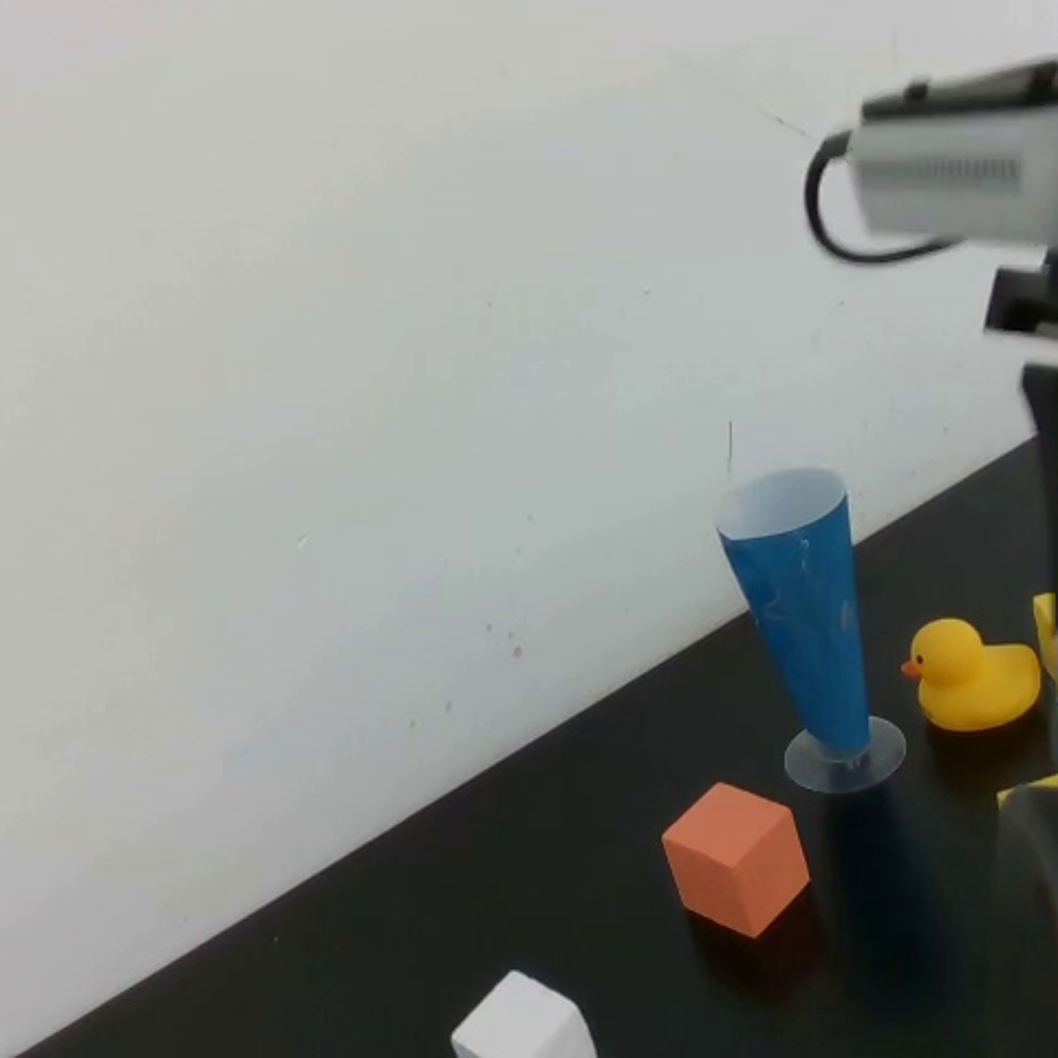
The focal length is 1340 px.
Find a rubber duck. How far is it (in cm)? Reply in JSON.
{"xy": [970, 675], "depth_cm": 57.7}
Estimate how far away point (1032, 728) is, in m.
0.575
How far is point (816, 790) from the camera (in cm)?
58.0
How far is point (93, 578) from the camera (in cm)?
55.6
